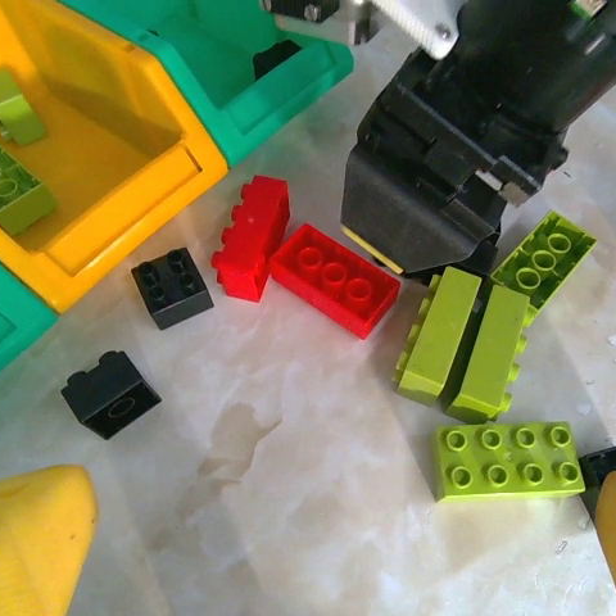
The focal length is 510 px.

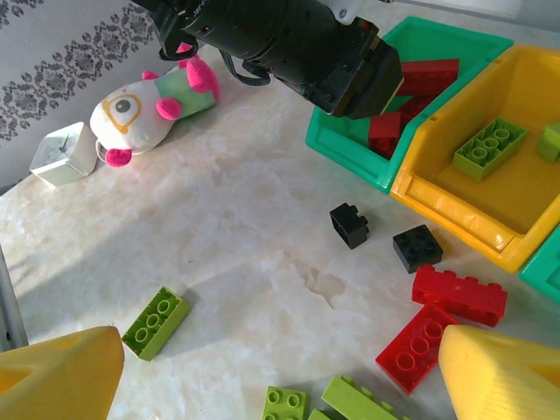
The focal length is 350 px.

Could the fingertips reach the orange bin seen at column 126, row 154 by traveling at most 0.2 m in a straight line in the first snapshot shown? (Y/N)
N
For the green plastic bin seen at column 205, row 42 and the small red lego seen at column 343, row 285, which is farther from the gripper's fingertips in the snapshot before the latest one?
green plastic bin
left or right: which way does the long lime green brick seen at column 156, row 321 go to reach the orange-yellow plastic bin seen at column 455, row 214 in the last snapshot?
right
